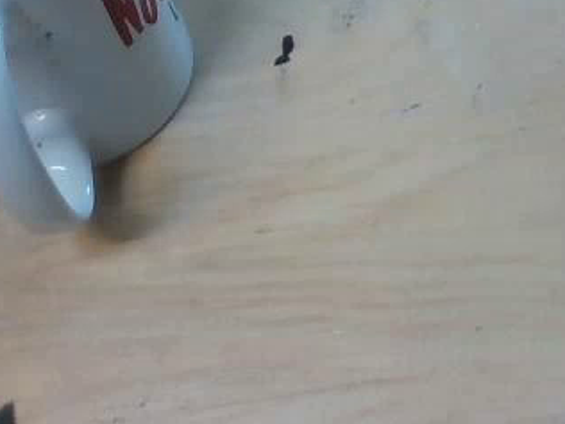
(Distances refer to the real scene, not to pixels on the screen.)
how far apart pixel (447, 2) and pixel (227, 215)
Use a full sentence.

The direct distance between pixel (447, 2) and pixel (227, 215) works out to 10.6 cm.

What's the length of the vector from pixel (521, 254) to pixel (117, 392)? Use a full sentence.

In the real scene, pixel (521, 254) and pixel (117, 392) are separated by 12.2 cm, point to point.

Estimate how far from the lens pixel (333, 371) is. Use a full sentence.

Seen from the camera, pixel (333, 371) lies at a depth of 30.3 cm.

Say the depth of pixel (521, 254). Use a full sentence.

The estimated depth of pixel (521, 254) from the camera is 30.8 cm.

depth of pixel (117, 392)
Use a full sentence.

Pixel (117, 392) sits 31.6 cm from the camera.

